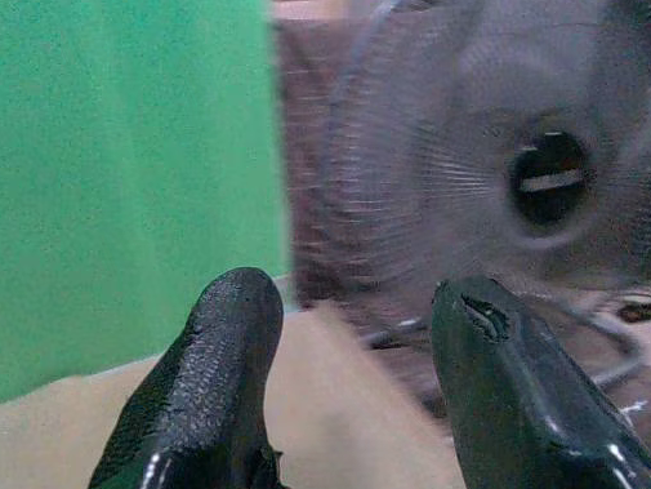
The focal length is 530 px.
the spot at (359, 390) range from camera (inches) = 13.5
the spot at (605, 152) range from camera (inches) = 22.0
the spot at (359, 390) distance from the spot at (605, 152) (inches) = 15.6
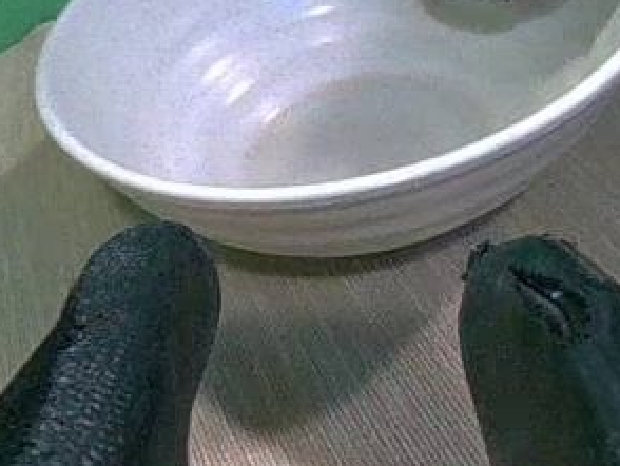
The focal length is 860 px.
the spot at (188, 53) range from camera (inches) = 11.1
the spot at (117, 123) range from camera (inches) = 9.8
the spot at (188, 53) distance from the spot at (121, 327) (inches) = 8.6
